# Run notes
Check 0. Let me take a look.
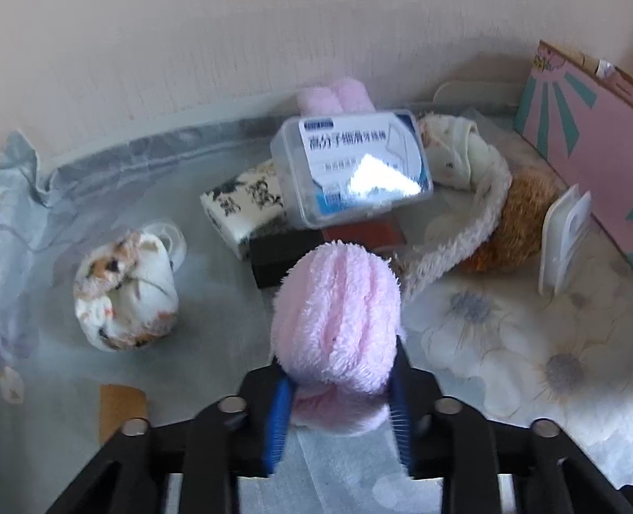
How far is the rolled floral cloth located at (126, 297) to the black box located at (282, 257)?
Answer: around 8.9 cm
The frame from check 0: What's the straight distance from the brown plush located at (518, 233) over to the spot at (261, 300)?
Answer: around 16.1 cm
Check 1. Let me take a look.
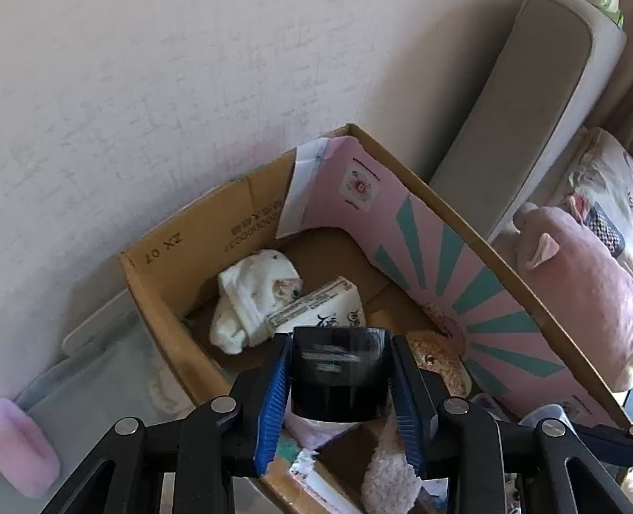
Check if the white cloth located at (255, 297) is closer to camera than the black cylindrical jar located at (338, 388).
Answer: no
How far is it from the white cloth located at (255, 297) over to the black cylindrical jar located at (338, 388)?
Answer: around 13.2 cm
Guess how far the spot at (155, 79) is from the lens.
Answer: around 14.1 cm
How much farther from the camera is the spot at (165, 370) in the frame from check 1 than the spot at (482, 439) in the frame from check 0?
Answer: 17.4 cm
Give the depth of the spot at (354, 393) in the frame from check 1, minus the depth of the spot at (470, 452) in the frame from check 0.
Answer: 4.4 cm
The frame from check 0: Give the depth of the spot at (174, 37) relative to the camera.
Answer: around 19.2 cm
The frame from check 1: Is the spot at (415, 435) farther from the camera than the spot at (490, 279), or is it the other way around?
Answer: the spot at (490, 279)
